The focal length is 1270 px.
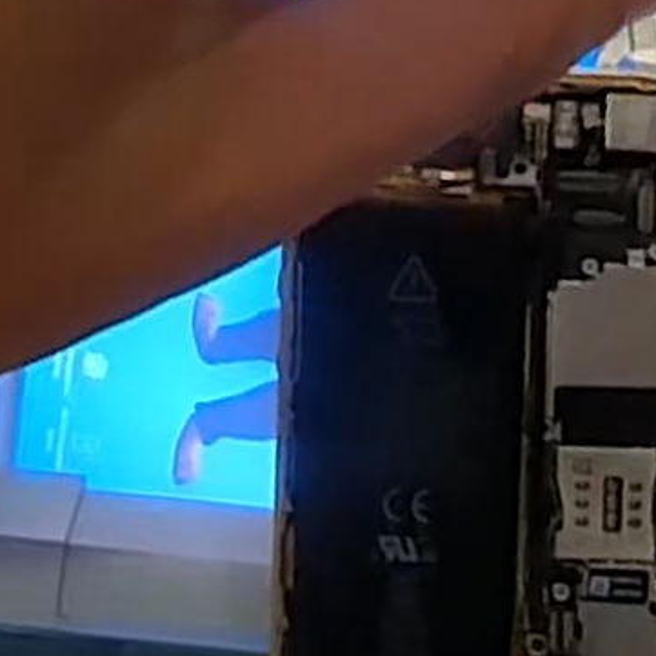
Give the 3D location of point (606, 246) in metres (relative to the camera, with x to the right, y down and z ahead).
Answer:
(0.040, -0.012, 0.181)

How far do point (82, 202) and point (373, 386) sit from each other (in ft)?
0.283

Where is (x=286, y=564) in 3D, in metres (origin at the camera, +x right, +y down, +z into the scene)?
(-0.006, 0.034, 0.180)

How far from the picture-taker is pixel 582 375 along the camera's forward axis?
180mm

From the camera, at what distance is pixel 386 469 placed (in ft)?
0.593

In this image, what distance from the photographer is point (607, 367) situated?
180 mm

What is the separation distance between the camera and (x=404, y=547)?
18.0cm

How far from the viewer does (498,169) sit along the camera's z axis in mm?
183

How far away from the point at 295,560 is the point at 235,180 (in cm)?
8.6

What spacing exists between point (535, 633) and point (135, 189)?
103 millimetres

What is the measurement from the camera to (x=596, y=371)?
0.180m

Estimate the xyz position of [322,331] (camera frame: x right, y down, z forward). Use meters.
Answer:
(-0.001, 0.001, 0.181)

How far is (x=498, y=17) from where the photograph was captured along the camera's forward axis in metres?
0.110

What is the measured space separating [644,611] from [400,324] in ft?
0.177

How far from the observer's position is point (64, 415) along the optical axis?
0.305 m

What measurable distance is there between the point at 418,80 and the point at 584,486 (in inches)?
3.37

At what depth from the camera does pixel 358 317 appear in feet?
0.595
